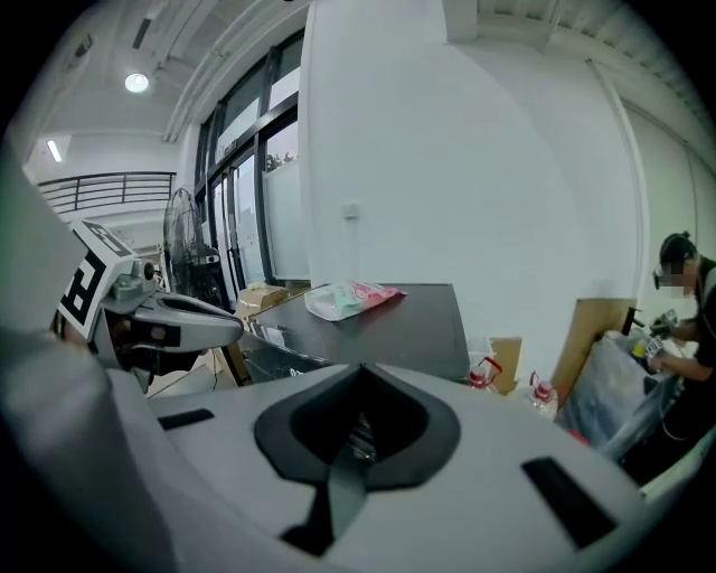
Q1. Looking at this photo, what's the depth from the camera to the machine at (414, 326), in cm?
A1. 33.6 centimetres.

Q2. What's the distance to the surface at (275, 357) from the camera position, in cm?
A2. Looks like 31.5 centimetres.

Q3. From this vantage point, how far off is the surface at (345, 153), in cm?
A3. Looks like 90.4 centimetres.

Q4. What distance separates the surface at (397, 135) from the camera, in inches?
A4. Its depth is about 29.4 inches.

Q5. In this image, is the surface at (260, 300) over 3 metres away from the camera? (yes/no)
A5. no

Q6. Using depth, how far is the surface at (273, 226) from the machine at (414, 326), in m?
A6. About 1.954 metres, straight-line.

